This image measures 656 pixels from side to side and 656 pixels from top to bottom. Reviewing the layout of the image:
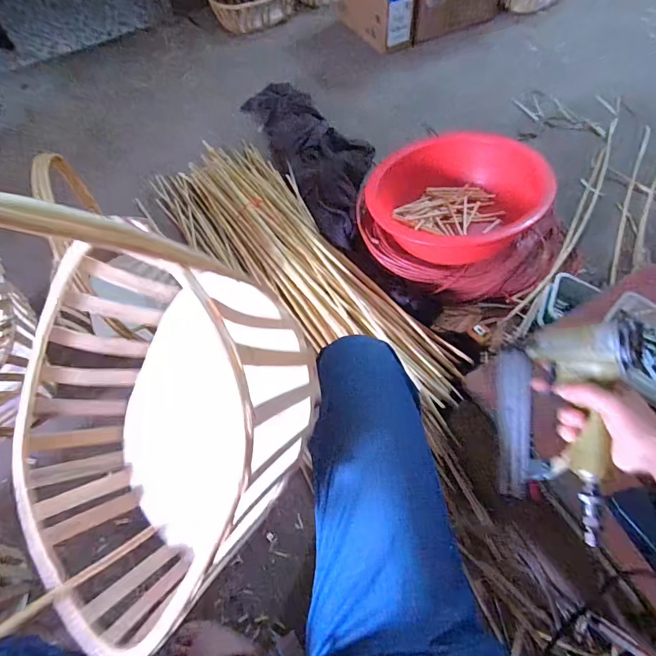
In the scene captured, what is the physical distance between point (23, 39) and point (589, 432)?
2.496m

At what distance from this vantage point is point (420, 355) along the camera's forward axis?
35.15 inches

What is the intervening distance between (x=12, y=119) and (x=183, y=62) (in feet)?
2.411

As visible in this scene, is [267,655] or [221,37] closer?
[267,655]

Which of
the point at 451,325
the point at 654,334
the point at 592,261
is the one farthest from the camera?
the point at 592,261

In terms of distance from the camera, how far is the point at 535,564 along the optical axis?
0.711 m

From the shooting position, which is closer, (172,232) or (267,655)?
(267,655)

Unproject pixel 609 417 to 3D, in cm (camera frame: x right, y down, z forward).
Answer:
(28.7, 9.1, 40.1)

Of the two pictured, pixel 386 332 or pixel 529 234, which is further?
pixel 529 234

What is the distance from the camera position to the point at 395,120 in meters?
1.638

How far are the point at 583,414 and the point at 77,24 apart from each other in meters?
2.455

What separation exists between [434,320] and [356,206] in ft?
1.186

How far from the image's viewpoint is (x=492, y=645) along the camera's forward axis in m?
0.387

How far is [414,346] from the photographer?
905 mm

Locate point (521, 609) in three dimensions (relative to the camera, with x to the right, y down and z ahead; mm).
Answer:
(342, 498, 700)

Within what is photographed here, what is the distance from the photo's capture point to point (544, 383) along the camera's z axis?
0.472m

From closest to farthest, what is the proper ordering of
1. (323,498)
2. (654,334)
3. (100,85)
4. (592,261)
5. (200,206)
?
(323,498) → (654,334) → (592,261) → (200,206) → (100,85)

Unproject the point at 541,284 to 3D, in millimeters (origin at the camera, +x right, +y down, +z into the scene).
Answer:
(564, -116, 1045)

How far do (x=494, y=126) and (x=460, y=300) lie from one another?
3.319 feet

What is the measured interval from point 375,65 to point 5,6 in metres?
1.544

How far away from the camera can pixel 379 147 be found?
5.250 ft

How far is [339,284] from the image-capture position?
992 mm

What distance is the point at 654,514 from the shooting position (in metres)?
0.358
